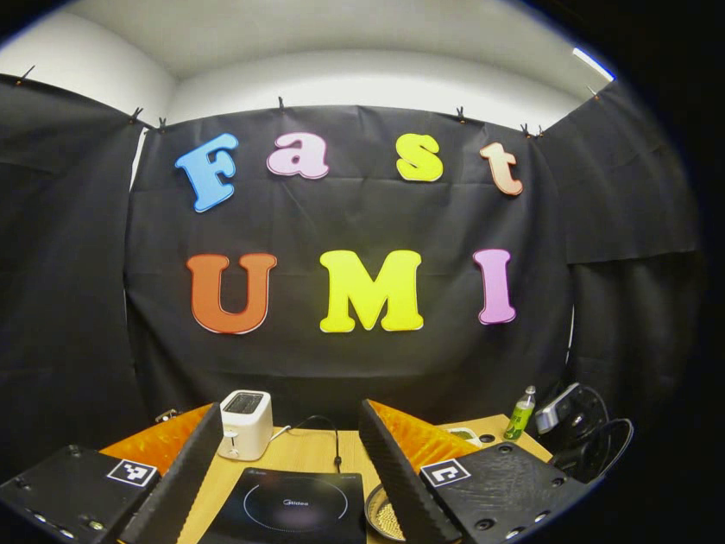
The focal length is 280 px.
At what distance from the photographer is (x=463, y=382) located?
0.856 m

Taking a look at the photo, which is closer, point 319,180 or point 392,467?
point 392,467

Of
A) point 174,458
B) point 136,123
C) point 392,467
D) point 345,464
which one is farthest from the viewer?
point 136,123

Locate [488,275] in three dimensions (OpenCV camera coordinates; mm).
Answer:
(448, 9, 896)

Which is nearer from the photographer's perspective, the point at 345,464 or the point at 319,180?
the point at 345,464

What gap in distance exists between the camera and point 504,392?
2.810 ft

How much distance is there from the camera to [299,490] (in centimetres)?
37.3

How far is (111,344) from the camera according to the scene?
0.581m

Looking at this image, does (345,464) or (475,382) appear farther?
(475,382)

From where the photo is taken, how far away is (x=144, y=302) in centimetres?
72.4

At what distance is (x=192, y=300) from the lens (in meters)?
0.762

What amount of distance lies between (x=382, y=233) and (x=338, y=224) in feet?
0.478

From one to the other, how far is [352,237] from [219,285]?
1.510 ft

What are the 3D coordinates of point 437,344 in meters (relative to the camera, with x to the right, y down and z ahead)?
(0.255, 0.263, 0.858)

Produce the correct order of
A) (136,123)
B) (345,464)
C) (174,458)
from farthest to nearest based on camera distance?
(136,123) → (345,464) → (174,458)

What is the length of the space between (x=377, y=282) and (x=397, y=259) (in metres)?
0.108

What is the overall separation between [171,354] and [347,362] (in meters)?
0.598

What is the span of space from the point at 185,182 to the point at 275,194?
1.184 feet

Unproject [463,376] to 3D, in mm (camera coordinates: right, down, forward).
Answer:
(374, 394, 858)

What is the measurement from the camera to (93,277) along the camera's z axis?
55.5 centimetres

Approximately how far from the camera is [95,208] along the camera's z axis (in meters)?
0.568

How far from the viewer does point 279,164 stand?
0.872 m

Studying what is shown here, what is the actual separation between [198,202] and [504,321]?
3.862 feet
